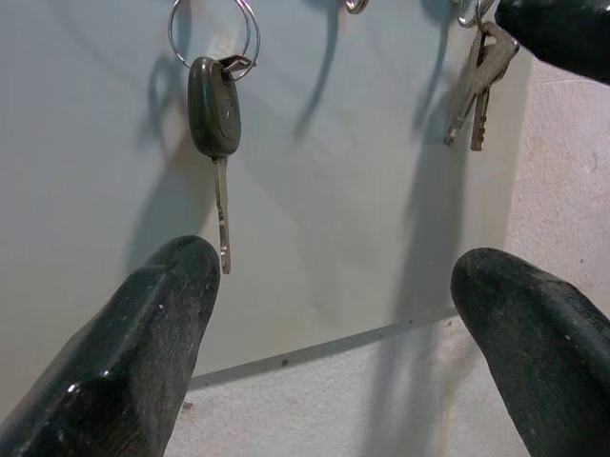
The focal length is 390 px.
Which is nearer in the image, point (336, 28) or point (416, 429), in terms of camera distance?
point (336, 28)

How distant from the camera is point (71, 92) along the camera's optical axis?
0.415ft

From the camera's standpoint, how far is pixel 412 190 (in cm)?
19.9

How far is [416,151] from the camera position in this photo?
0.635ft

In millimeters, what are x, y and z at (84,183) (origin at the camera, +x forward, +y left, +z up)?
(135, 78, 15)

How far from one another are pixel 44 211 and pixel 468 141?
0.20 m

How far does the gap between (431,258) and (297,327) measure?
0.09 metres

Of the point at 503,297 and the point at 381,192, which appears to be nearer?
the point at 503,297

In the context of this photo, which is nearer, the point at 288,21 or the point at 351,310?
the point at 288,21

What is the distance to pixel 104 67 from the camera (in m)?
0.13

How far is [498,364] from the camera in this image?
8.5cm

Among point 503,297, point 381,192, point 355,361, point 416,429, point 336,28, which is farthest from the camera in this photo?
point 416,429

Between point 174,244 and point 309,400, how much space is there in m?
0.16

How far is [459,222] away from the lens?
0.726ft

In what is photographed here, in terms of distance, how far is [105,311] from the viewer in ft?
0.21

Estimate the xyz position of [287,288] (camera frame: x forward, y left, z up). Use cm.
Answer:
(18.4, 1.0, -2.9)

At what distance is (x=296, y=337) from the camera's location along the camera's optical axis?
19.6cm

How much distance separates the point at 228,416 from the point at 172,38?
0.566 feet

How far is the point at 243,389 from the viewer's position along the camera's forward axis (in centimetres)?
19.4

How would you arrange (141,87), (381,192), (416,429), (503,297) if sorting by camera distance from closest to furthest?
(503,297) < (141,87) < (381,192) < (416,429)

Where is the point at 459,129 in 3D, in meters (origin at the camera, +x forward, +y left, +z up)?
(0.201, -0.079, 0.051)

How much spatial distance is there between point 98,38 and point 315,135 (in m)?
0.09

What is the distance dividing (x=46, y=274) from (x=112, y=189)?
0.127 ft
